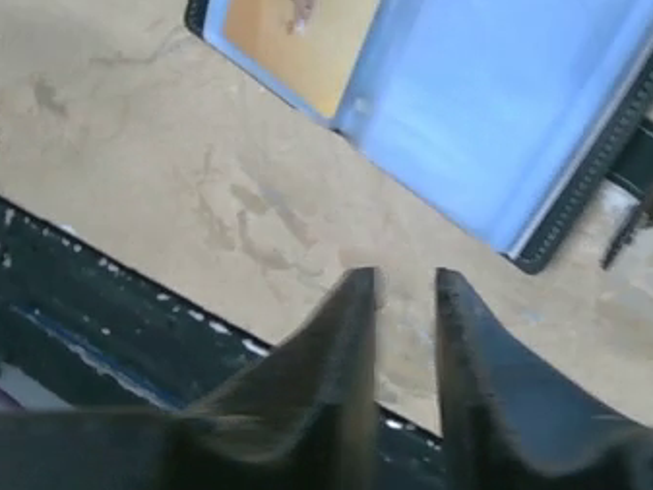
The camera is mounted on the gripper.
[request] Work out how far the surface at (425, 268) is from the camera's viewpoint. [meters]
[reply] 0.269
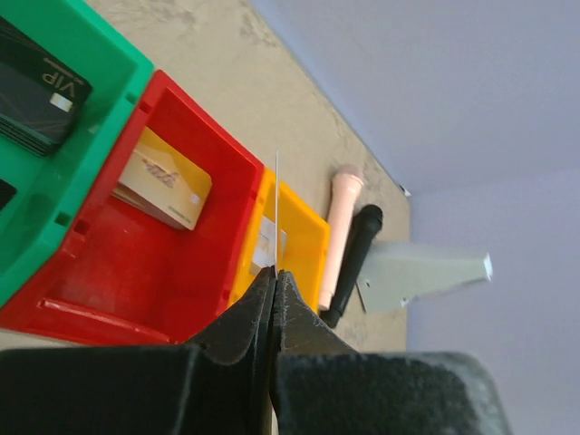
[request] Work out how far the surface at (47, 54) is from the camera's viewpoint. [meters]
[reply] 0.232
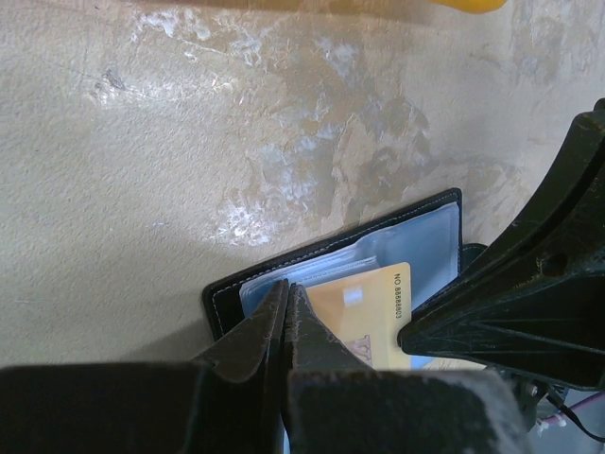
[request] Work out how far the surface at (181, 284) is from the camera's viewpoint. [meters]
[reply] 0.131
